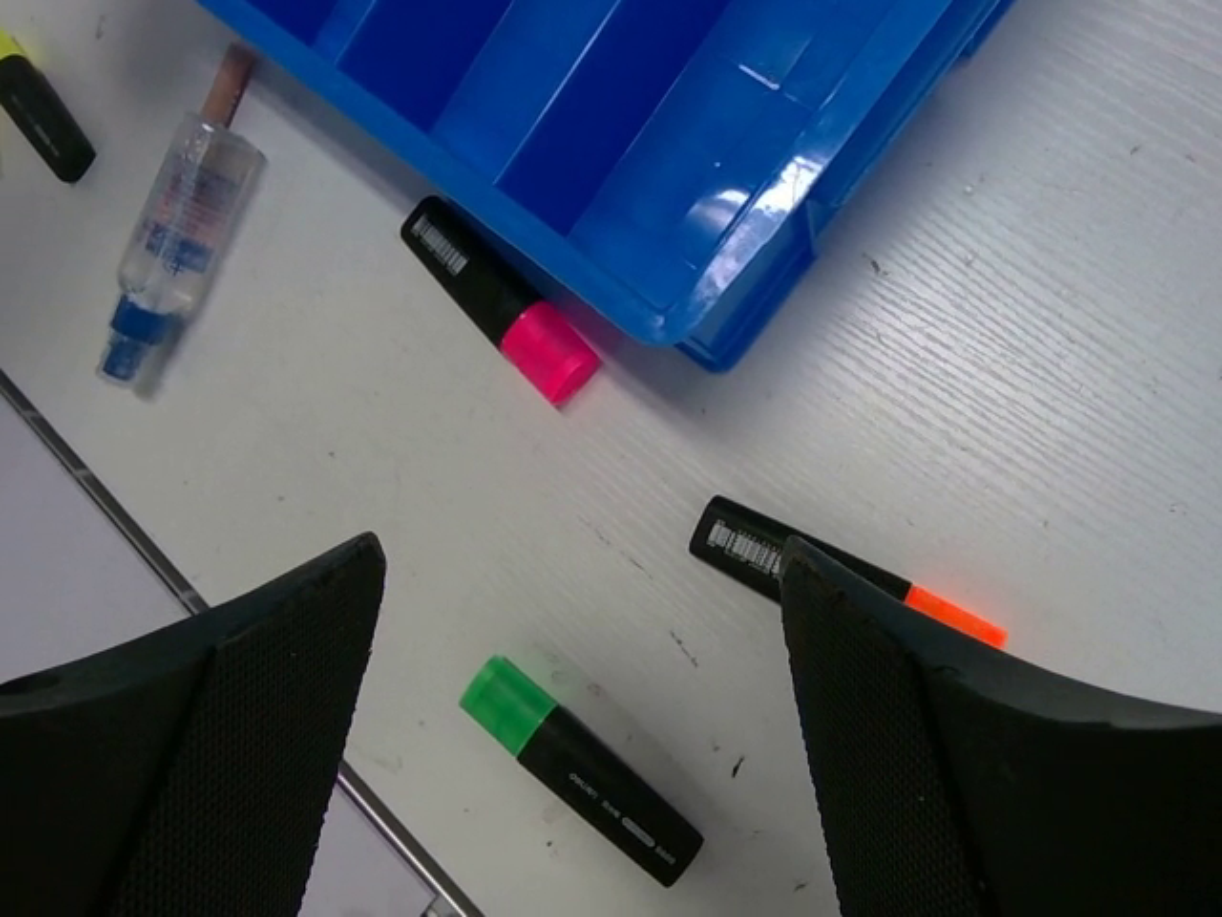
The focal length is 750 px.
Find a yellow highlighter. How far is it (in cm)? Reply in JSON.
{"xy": [31, 104], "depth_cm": 38.8}
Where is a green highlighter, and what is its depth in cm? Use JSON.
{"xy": [520, 715], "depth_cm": 28.4}
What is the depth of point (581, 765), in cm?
27.6
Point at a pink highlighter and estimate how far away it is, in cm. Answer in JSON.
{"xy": [524, 325], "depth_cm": 28.8}
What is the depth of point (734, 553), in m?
0.264
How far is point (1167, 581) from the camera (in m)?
0.229
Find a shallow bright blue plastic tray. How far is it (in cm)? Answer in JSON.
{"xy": [663, 151], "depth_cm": 28.3}
